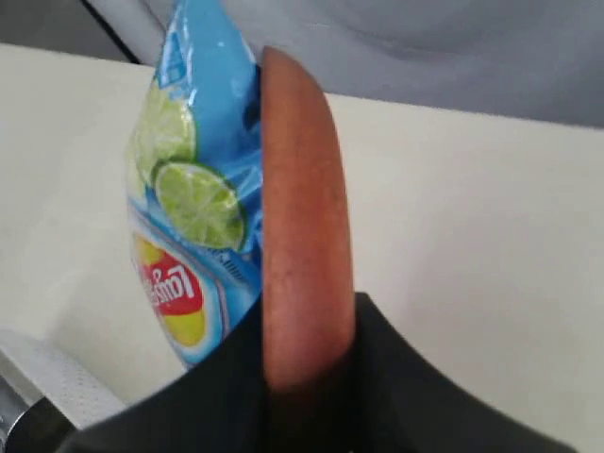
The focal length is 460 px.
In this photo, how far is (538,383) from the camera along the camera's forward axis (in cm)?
28.8

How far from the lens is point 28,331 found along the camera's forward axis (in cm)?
42.6

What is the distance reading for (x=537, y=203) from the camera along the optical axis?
1.103 feet

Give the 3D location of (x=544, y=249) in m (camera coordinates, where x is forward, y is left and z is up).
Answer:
(0.321, -0.166, -0.029)

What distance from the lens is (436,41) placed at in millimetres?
773

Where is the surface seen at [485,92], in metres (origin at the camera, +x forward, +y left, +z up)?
(0.822, -0.323, 0.201)

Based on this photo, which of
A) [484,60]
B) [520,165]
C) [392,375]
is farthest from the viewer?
[484,60]

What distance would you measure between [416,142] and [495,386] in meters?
0.192

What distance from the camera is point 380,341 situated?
0.090 meters

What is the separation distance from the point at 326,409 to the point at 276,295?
0.022 meters

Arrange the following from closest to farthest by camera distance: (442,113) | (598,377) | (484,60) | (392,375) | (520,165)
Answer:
(392,375) < (598,377) < (520,165) < (442,113) < (484,60)

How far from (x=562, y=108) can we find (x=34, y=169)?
2.546ft

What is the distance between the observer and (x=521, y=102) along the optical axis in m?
0.799

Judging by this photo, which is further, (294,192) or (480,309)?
(480,309)

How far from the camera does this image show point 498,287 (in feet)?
1.049

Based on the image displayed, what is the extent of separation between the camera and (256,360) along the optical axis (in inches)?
3.21

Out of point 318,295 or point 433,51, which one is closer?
point 318,295

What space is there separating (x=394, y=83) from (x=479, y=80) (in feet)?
0.538

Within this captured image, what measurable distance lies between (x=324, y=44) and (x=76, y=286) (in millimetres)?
651

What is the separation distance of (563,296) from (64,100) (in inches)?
21.29

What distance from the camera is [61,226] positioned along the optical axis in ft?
1.529

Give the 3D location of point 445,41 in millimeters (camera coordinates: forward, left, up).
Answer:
(765, -236, 270)

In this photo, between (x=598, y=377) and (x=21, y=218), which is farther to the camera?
(x=21, y=218)
